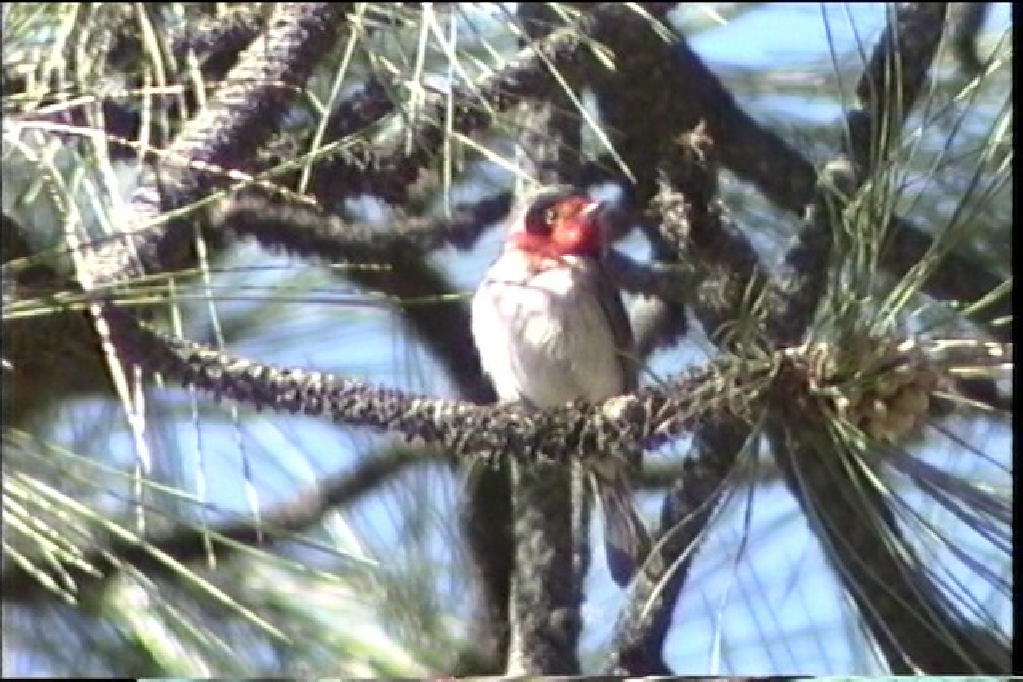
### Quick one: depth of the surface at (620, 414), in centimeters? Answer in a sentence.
In camera coordinates, the surface at (620, 414) has a depth of 87.8 cm.

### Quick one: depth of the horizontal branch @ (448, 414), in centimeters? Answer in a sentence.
In camera coordinates, the horizontal branch @ (448, 414) has a depth of 89.0 cm.

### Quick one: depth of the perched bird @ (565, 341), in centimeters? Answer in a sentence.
In camera coordinates, the perched bird @ (565, 341) has a depth of 89.2 cm.

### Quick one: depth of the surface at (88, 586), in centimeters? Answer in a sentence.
In camera coordinates, the surface at (88, 586) has a depth of 89.0 cm.

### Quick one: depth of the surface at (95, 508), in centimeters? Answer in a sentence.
In camera coordinates, the surface at (95, 508) has a depth of 89.3 cm.

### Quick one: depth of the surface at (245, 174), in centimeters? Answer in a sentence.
In camera coordinates, the surface at (245, 174) has a depth of 91.7 cm.

